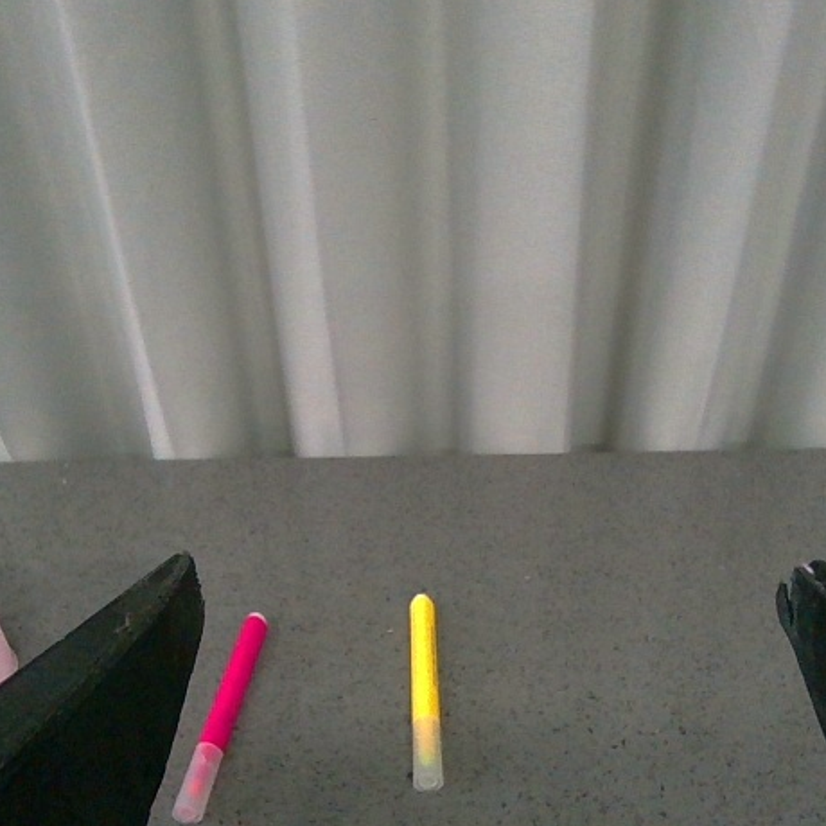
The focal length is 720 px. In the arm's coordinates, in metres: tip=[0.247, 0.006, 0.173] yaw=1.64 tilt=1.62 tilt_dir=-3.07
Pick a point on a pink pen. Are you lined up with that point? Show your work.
Pink pen: pixel (191, 805)
Spot straight below the gripper: below the picture
Gap right in the picture ≈ -0.131 m
Gap up in the picture ≈ 0.145 m
Picture right, in the arm's axes = (cos(yaw), sin(yaw)) = (cos(1.64), sin(1.64)) = (-0.069, 0.998)
Picture up, in the arm's axes = (-sin(yaw), cos(yaw)) = (-0.998, -0.069)
Move = gap right × picture right + gap up × picture up = -0.131 × (-0.069, 0.998) + 0.145 × (-0.998, -0.069) = (-0.136, -0.141) m
Goal = tip + move = (0.247, 0.006) + (-0.136, -0.141) = (0.111, -0.135) m
Length of the move = √((-0.136)² + (-0.141)²) = 0.196 m
Lined up (within 0.02 m)? 0.196 ≥ 0.02, so no
